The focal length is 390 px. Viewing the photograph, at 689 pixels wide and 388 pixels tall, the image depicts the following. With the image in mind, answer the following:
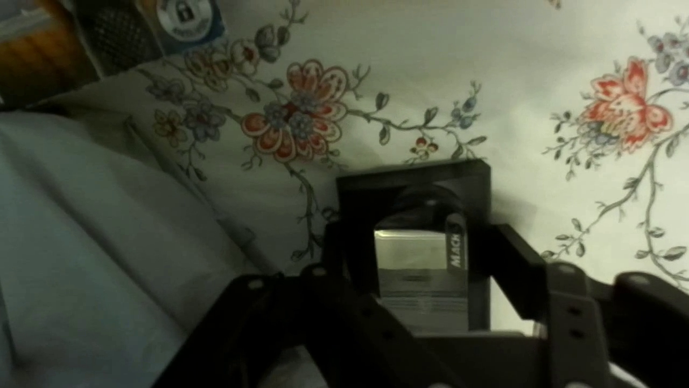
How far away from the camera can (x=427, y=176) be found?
0.462 ft

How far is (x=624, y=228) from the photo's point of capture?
0.160m

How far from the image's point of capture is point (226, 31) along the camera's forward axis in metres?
0.120

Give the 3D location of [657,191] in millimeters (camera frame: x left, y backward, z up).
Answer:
(-122, -155, 2)

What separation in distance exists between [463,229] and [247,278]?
73mm

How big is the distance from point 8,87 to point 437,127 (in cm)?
12.5

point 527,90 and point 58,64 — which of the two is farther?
point 527,90

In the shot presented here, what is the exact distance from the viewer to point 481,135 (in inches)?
5.57

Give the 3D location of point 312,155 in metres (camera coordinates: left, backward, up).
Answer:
(0.012, -0.139, 0.015)

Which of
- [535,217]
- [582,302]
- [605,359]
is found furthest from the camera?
[535,217]

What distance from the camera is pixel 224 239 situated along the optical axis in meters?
0.145

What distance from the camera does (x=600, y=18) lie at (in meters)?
0.128

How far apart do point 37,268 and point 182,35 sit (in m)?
0.070

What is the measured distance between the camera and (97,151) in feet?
0.368

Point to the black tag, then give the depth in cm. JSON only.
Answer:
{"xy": [454, 241], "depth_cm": 13.7}

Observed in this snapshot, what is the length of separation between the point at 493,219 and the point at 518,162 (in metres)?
0.024

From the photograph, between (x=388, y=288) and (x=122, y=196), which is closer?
(x=122, y=196)

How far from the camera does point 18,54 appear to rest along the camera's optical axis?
3.92 inches
